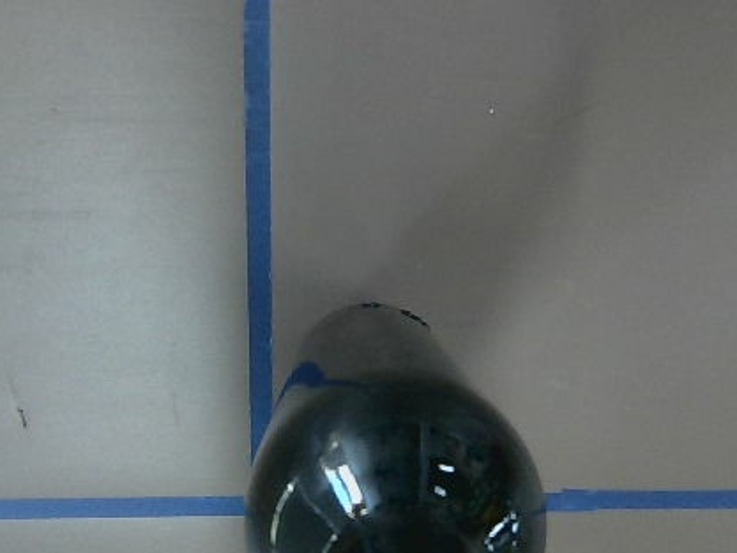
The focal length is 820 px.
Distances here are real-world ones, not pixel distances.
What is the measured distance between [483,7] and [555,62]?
3.6 cm

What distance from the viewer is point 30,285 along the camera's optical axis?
0.336m

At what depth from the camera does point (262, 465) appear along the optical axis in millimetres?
200

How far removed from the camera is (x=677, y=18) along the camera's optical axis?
32.9cm

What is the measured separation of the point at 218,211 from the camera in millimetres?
334

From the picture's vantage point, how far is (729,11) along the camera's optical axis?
32.9cm

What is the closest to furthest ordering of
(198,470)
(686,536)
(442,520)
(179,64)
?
(442,520), (179,64), (198,470), (686,536)

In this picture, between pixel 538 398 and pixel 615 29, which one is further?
pixel 538 398

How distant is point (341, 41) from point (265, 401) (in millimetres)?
155

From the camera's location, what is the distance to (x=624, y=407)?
0.370 m

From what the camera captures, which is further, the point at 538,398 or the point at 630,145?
the point at 538,398

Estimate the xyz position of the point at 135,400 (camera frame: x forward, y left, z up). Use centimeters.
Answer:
(35.2, 10.2, -5.4)

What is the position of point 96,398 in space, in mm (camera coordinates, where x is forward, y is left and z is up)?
(351, 118, -53)

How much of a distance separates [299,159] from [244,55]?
0.148ft

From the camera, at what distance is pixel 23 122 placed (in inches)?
12.60

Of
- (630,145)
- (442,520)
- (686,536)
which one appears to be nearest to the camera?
(442,520)

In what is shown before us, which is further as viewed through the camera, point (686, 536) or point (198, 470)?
point (686, 536)

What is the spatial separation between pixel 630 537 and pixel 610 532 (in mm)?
10

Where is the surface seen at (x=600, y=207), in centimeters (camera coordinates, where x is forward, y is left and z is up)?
(34.6, -9.7, 2.9)

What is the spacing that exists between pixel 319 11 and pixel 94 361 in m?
0.172

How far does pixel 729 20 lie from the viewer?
330mm

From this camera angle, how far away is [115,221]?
332 mm

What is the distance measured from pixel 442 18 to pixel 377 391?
0.179 m
